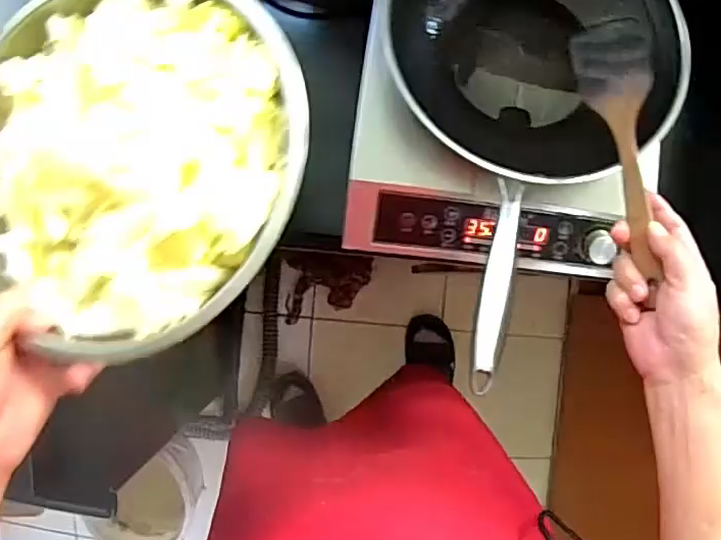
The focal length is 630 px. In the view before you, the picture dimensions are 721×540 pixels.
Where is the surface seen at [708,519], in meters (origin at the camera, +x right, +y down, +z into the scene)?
(0.245, 0.181, 0.376)

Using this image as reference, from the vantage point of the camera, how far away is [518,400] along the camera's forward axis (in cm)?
143.6

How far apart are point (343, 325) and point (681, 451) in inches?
41.81

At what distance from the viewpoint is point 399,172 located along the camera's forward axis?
0.674 m

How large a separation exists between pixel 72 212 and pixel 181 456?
41.54 inches

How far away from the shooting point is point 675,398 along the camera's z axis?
1.373 ft

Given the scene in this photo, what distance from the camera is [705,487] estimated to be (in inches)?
15.12

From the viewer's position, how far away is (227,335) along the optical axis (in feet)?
4.501

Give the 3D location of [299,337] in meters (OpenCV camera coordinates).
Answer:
(-0.142, 0.152, 1.433)

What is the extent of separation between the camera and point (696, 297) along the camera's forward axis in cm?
42.2

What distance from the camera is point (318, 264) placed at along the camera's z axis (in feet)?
4.705

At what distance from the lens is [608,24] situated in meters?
0.518

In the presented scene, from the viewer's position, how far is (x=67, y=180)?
33.5cm

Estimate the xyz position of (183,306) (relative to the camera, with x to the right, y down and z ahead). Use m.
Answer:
(-0.102, 0.019, 0.350)

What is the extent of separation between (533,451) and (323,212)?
0.896 m
